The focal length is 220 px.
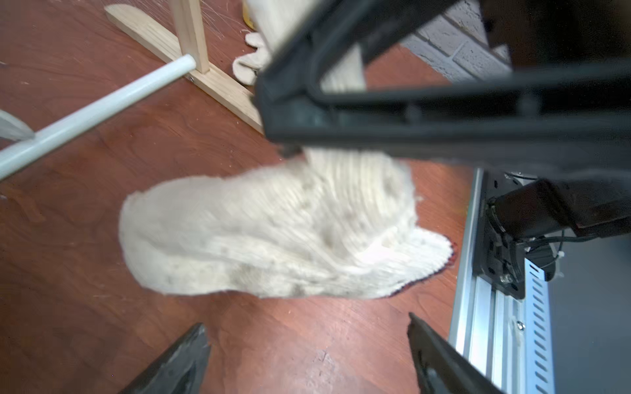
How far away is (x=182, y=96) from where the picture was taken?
0.25 meters

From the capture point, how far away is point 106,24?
252 mm

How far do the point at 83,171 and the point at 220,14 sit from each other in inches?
10.52

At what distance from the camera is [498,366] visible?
23.9cm

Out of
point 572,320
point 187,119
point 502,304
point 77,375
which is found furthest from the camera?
point 572,320

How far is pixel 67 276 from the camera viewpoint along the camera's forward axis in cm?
16.1

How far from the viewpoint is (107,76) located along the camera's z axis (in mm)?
228

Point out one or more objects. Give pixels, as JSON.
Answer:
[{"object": "glove", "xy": [273, 232]}]

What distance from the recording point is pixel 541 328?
0.910 feet

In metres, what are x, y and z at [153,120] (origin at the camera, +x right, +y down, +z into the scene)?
(-0.160, -0.080, 0.226)

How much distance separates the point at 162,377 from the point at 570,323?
1.535 feet

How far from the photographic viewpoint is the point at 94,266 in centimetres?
16.8

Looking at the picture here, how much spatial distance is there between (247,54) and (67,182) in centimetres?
24.1

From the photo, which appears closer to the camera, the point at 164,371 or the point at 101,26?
the point at 164,371

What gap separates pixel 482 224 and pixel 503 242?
32mm

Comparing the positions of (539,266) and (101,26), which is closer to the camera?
(101,26)

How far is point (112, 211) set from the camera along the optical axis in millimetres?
185

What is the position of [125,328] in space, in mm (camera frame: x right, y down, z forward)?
(-135, 85, 160)
